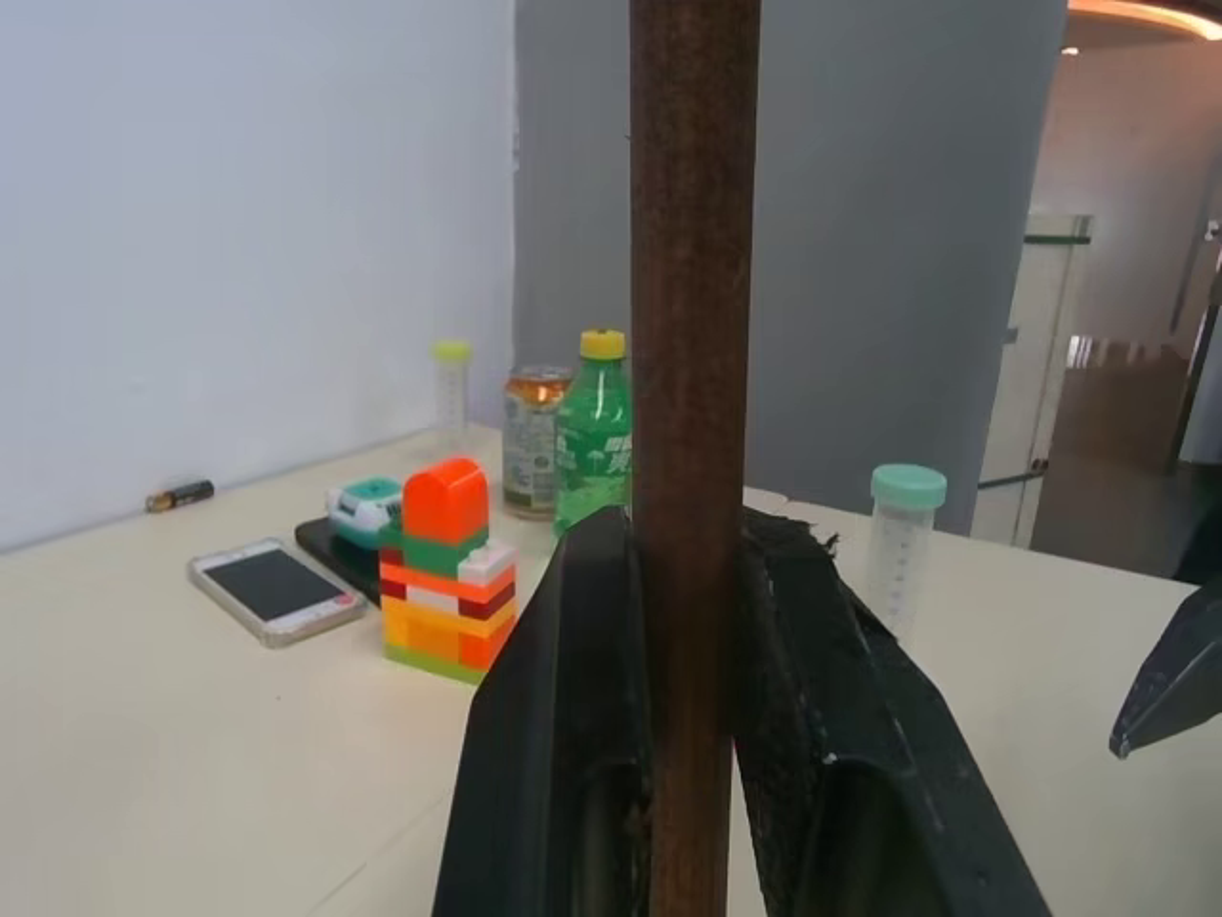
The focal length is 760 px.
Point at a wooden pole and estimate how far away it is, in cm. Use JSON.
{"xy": [694, 46], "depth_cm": 6.9}
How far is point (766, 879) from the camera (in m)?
0.070
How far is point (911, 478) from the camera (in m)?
0.365
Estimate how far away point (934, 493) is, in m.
0.356
